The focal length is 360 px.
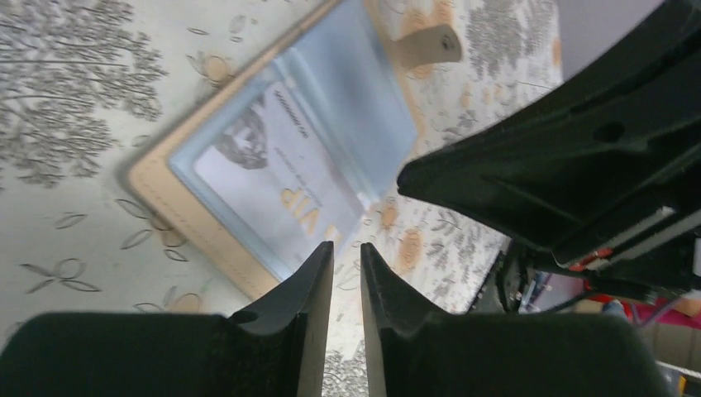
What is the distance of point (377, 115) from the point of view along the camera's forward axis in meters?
0.213

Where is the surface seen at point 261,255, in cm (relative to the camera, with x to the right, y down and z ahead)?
(-4.1, 2.4, 15.9)

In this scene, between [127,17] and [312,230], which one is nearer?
[127,17]

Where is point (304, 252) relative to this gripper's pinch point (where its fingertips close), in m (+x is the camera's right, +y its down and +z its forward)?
(-0.022, 0.006, 0.028)

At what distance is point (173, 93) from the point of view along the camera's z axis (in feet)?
0.419

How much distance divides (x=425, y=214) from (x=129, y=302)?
0.195 metres

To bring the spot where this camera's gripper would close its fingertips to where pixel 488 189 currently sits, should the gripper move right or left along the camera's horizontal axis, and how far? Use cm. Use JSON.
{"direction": "right", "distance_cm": 6.2}

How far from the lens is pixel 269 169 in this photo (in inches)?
6.30

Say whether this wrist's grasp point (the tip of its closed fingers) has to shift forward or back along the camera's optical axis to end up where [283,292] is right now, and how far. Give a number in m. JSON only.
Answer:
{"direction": "back", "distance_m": 0.059}

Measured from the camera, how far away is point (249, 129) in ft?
0.497

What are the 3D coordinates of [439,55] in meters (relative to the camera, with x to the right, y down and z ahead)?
(0.051, -0.086, 0.208)

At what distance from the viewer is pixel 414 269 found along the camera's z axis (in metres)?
0.257

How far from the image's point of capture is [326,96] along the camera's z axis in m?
0.182

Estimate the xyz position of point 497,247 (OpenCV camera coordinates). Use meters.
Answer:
(0.154, 0.048, 0.378)

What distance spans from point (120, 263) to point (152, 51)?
0.073 meters

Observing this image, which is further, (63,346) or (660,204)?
(660,204)

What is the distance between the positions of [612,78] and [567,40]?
51.7cm

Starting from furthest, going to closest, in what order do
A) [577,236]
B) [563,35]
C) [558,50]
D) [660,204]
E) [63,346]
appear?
[563,35] > [558,50] > [577,236] > [660,204] > [63,346]

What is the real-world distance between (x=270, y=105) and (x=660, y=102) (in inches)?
5.75

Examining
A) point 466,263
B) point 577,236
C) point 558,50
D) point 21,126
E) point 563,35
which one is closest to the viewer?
point 21,126

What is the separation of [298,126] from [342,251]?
2.85 inches

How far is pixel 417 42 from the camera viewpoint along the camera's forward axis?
0.214 metres

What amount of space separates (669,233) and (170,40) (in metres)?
0.205

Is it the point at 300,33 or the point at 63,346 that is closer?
the point at 63,346

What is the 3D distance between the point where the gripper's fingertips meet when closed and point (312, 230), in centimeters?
3.6

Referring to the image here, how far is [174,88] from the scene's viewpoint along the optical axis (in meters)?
0.128

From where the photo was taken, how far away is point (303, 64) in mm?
170
